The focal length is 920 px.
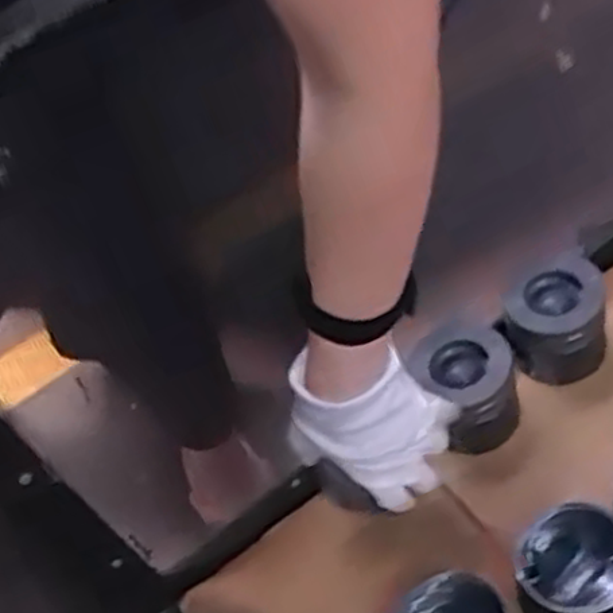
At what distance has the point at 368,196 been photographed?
1.471 feet

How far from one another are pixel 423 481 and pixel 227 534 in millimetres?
217

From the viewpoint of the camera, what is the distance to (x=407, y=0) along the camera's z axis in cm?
37.2

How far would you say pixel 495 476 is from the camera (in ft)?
2.48

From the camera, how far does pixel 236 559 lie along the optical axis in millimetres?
760

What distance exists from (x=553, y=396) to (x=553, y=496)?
8.9 centimetres

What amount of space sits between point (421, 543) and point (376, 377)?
208 millimetres

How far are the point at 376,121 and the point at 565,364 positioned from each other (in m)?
0.43

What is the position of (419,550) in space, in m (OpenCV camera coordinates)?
(0.093, 0.199, 0.725)

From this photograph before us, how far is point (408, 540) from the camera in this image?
734mm

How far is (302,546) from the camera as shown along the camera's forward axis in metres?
0.76

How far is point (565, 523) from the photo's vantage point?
0.67m

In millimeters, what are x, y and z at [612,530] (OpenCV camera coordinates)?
(222, 162, 637)

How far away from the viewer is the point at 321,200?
469mm

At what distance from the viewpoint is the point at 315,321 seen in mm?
531

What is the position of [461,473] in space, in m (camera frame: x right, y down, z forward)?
(0.133, 0.143, 0.765)
